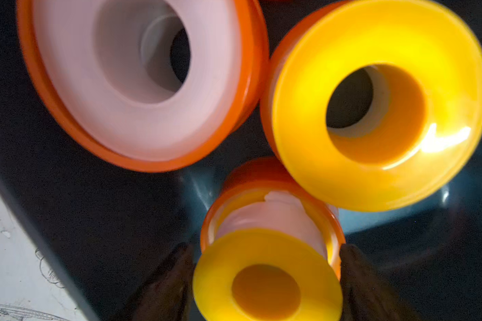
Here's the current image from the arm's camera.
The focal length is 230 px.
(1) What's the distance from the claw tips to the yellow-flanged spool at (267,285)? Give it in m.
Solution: approx 0.009 meters
